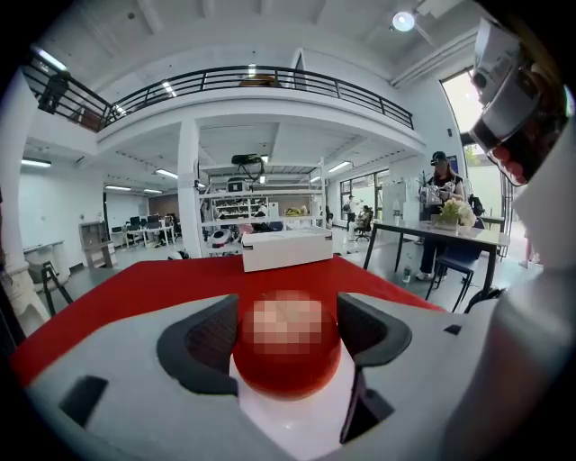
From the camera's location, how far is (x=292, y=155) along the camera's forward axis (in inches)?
158.61

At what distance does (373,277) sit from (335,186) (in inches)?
248.06

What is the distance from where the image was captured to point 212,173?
210.4 centimetres

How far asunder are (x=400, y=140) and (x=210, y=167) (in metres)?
3.868

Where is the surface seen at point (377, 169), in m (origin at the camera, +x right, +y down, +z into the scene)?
(3.476, -2.340, 4.507)

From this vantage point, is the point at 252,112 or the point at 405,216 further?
the point at 405,216

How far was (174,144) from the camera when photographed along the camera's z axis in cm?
223.9

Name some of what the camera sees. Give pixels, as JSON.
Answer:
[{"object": "mezzanine railing", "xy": [261, 82]}, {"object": "apple", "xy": [286, 347]}]

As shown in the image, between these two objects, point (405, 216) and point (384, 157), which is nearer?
point (405, 216)

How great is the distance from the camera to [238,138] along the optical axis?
2724 millimetres

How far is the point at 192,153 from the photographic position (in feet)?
5.246

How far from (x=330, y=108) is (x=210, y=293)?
287.1cm

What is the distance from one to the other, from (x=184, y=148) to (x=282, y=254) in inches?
90.66

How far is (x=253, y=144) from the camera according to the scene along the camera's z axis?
3124 mm

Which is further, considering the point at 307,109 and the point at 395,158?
the point at 395,158

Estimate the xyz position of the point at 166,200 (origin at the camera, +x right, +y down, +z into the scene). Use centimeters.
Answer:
(-552.6, -132.5, 488.4)

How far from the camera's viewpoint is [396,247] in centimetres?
262.8

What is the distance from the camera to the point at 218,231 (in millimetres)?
2170
